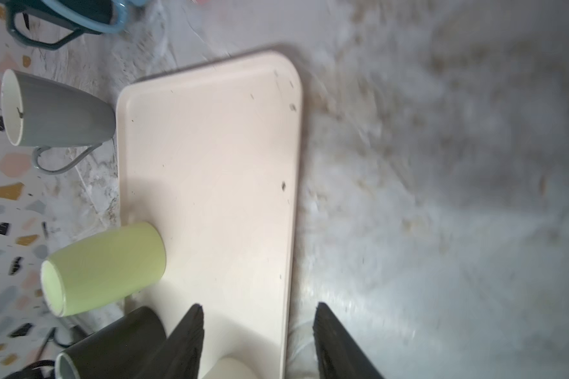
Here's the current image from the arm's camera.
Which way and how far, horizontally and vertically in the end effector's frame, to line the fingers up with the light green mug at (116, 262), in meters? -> Move the gripper 0.155 m left and 0.086 m down.
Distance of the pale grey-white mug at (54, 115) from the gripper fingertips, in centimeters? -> About 32.4 cm.
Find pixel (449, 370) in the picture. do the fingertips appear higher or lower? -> The fingertips are higher in the picture.
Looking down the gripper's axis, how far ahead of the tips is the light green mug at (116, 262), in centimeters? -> 12.1 cm.
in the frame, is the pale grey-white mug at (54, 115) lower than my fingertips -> No.
